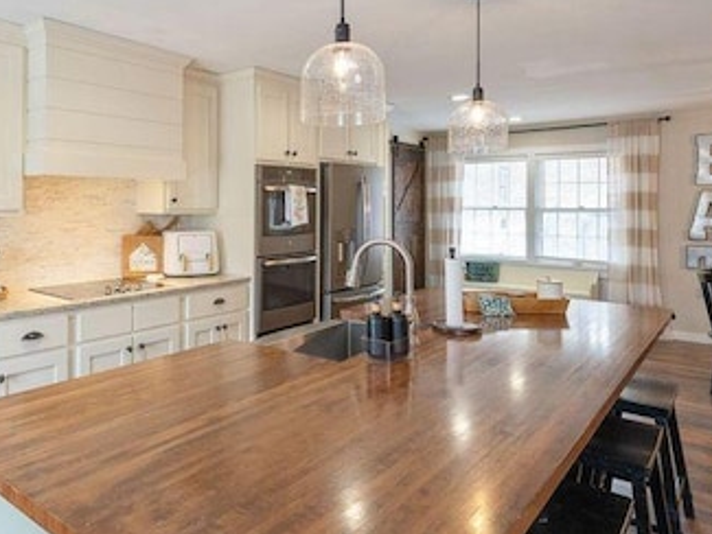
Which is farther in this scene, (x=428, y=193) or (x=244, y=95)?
(x=428, y=193)

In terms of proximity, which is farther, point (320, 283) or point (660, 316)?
point (320, 283)

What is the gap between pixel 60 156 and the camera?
2763 mm

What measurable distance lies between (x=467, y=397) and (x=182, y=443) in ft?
2.62

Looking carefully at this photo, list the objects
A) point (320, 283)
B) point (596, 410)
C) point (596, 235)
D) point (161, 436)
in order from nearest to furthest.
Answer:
point (161, 436) → point (596, 410) → point (320, 283) → point (596, 235)

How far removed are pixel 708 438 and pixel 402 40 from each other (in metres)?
2.89

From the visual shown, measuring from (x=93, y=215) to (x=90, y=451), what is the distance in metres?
2.66

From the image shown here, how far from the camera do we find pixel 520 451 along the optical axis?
4.57 feet

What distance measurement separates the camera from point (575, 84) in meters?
4.86

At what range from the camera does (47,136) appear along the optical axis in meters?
2.71

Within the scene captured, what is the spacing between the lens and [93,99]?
2922 mm

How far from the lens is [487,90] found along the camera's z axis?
494 cm

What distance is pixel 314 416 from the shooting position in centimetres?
148

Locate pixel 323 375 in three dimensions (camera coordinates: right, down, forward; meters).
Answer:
(-0.12, 0.31, 1.83)

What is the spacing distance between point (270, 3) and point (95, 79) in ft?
3.55

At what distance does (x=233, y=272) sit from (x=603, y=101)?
12.4 feet

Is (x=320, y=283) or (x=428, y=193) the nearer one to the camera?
(x=320, y=283)

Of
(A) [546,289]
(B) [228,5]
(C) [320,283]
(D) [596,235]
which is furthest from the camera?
(D) [596,235]

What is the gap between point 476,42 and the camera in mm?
3474

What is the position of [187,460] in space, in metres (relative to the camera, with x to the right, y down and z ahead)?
(-0.34, 0.38, 1.18)

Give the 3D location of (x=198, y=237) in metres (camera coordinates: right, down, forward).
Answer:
(-1.05, -0.19, 3.80)

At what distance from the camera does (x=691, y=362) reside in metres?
5.94

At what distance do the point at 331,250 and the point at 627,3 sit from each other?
7.43 ft
